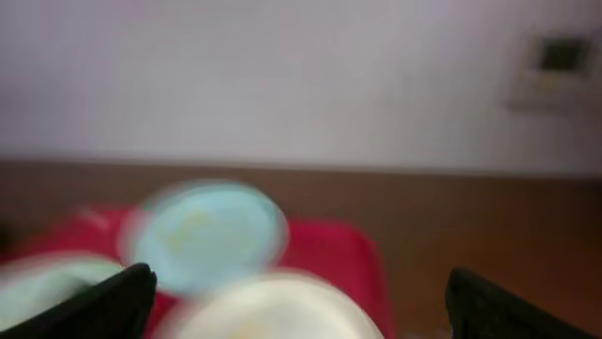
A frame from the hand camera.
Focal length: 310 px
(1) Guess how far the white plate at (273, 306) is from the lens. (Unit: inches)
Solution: 11.9
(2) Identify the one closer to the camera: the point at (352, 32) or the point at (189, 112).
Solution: point at (352, 32)
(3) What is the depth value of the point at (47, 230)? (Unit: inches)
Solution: 16.8
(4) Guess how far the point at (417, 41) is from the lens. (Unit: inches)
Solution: 20.5
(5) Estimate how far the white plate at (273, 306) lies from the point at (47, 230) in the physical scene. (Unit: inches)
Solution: 14.0
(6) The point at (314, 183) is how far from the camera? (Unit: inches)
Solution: 22.1
